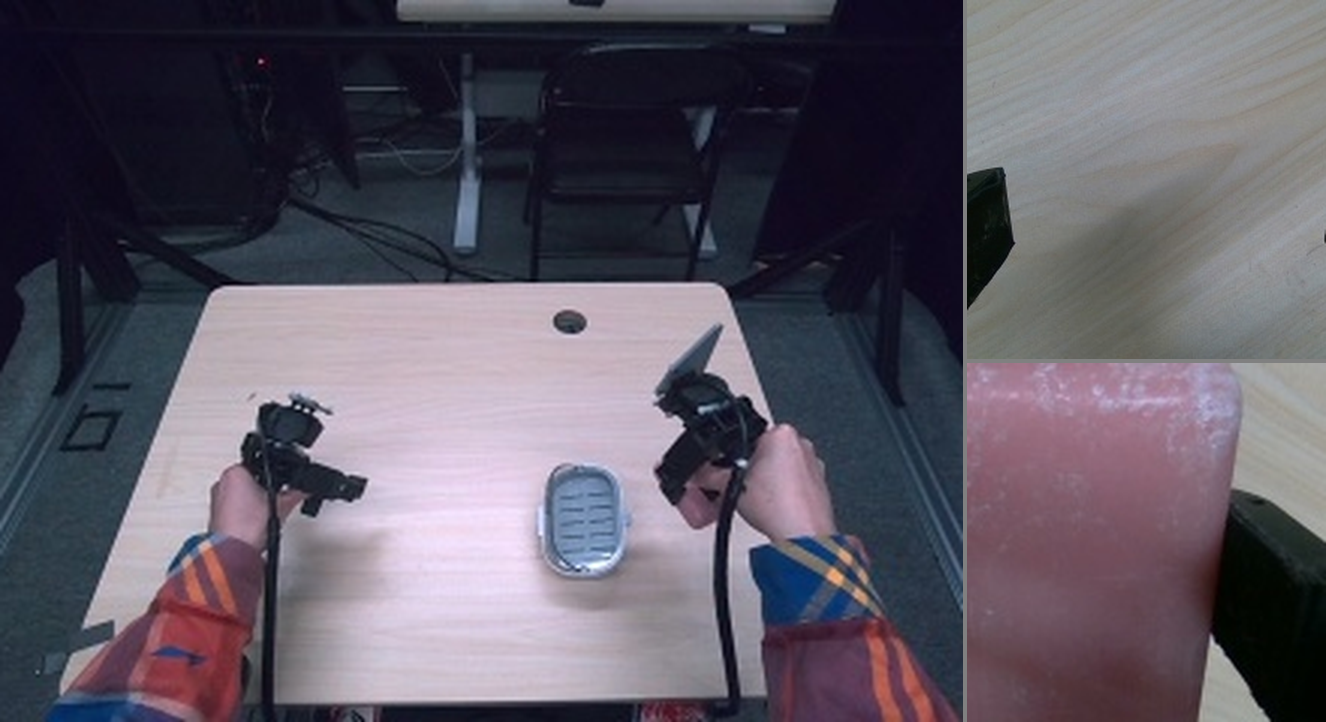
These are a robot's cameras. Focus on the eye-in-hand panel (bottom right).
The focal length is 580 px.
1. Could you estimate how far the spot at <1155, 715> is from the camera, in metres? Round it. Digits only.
0.10
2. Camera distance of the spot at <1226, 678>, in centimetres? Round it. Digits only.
25
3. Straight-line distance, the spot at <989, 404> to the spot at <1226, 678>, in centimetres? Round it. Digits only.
20
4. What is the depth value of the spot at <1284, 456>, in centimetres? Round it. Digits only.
23
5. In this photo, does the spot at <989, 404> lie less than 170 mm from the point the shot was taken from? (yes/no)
yes
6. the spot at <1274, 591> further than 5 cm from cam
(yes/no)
yes
